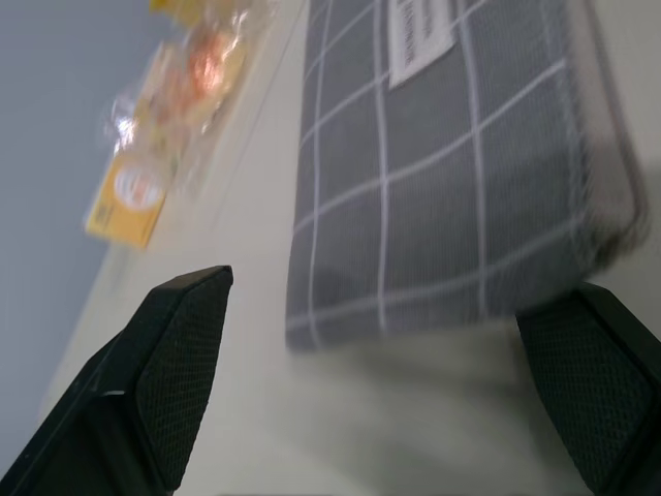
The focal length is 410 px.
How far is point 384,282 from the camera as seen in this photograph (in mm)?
114

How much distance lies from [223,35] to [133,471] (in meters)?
0.38

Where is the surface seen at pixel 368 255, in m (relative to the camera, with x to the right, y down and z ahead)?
(0.011, 0.002, 0.124)

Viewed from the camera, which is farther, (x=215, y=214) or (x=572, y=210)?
(x=215, y=214)

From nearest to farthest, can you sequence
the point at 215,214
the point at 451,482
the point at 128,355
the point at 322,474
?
the point at 128,355 → the point at 451,482 → the point at 322,474 → the point at 215,214

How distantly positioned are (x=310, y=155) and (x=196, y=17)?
0.28m

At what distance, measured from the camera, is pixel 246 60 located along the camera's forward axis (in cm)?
35.4

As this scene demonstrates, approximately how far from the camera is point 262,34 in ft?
1.14

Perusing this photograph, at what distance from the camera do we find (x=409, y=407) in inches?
4.13

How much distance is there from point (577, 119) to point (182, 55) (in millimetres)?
363

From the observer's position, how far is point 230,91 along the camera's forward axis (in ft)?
1.17

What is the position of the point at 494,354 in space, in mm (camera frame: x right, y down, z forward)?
(37, 24, 92)

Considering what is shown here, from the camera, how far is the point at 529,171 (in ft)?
0.27

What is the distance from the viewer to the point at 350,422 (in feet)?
0.39

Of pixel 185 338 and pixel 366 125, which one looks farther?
pixel 366 125

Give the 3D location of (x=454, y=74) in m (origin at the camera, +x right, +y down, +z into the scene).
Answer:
(0.034, -0.048, 0.111)

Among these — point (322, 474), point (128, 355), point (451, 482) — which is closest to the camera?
point (128, 355)

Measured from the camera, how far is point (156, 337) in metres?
0.07

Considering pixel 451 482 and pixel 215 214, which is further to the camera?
pixel 215 214

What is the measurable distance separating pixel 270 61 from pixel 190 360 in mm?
284

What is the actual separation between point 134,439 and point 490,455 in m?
0.07

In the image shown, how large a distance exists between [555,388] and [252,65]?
13.13 inches

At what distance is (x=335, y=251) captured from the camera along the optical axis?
141mm
